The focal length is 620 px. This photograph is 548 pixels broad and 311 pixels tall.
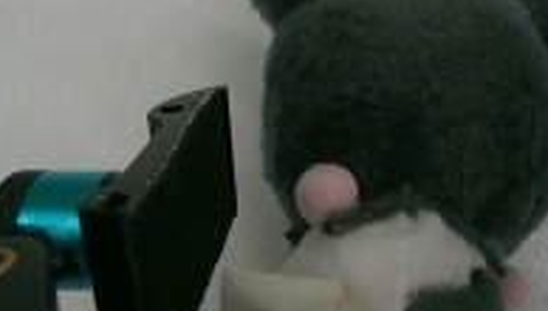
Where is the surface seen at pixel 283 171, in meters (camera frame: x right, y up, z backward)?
(0.002, -0.002, -0.090)

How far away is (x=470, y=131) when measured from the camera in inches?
3.92

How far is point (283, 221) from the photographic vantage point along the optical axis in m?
0.151

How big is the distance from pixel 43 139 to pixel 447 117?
0.114 metres

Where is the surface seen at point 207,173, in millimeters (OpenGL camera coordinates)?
(-9, -3, -93)

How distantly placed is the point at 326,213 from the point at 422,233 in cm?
1.6

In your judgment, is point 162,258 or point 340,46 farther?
point 340,46

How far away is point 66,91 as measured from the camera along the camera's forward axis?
0.176 m

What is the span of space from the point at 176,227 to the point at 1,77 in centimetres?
12.2

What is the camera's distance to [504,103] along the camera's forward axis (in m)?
0.101

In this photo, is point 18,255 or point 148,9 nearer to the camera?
point 18,255

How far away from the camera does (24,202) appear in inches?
3.13

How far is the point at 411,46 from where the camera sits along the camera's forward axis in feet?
0.338

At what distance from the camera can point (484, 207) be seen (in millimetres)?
101

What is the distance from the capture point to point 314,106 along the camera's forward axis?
0.106 metres

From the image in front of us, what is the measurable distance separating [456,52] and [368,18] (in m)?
0.017

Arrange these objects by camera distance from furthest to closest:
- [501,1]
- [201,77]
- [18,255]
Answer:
[201,77], [501,1], [18,255]

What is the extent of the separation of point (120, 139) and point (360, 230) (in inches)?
3.51

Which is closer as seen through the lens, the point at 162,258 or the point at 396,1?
the point at 162,258

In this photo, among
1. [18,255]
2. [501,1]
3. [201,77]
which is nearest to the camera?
[18,255]

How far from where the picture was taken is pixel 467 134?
0.326ft

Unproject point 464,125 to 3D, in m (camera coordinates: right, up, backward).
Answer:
(0.032, 0.005, -0.100)
